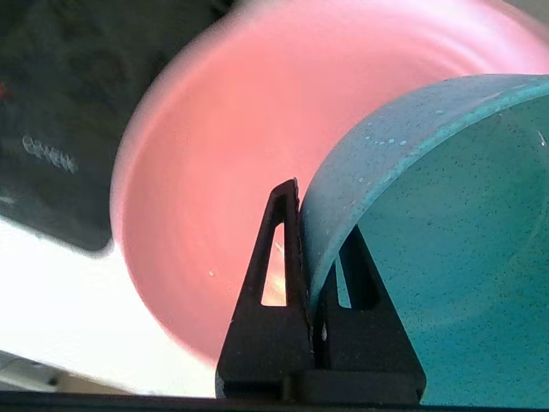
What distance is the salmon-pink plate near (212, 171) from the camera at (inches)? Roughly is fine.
7 inches
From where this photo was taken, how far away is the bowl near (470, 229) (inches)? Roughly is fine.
7 inches
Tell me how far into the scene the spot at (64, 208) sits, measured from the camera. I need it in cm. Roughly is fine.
20 centimetres
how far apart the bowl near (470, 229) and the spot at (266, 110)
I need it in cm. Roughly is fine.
11 centimetres
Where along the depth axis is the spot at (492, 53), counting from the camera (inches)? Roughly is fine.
7 inches
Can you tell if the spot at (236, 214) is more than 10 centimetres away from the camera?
yep
